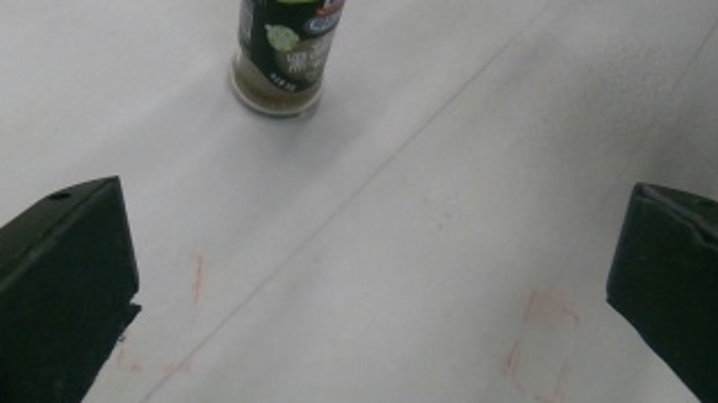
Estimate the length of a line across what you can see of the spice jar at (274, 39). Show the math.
Real size ≈ 3.5 cm
Edges: (239, 35), (329, 46)
Apparent size = √((329 − 239)² + (46 − 35)²) = 91 px
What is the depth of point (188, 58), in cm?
22.2
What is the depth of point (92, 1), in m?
0.221
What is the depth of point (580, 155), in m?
0.257
